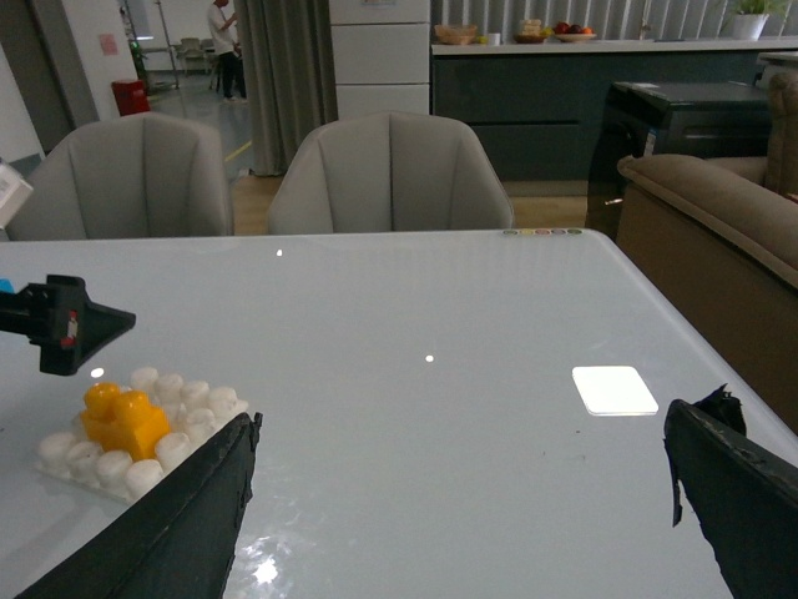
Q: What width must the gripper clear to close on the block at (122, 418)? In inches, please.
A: 2.7 in
